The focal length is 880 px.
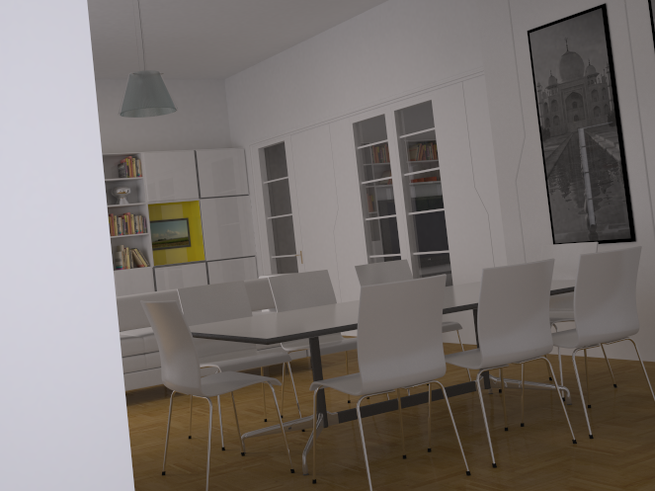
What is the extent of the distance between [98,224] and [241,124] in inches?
421

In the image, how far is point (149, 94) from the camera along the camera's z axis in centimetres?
647

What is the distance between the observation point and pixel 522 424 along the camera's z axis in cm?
495

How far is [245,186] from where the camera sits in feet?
38.7

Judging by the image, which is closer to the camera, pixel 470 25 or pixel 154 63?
pixel 470 25

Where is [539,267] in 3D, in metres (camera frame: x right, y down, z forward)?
(1.03, 0.10, 4.34)

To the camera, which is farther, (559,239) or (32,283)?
(559,239)

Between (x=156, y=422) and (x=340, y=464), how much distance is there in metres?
2.02

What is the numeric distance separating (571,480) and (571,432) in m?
0.63

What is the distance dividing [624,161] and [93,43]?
18.6 feet

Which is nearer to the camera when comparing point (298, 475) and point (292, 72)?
point (298, 475)

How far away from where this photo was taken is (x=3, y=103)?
1236 millimetres

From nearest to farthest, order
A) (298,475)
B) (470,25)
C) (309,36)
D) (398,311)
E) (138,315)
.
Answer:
1. (398,311)
2. (298,475)
3. (138,315)
4. (470,25)
5. (309,36)

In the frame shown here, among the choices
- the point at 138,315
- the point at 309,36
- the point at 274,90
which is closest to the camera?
the point at 138,315

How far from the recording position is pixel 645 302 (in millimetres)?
6561

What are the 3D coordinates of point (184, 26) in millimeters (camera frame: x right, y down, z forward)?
(-1496, -2292, 8983)

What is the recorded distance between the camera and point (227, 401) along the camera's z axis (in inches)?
261

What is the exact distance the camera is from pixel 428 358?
4.04 metres

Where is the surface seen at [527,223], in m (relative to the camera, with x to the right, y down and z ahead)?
(1.67, -0.19, 7.45)

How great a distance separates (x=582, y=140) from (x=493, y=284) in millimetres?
3055

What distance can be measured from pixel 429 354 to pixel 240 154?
318 inches

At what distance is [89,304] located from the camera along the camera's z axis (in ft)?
4.24

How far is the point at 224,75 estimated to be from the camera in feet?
38.9
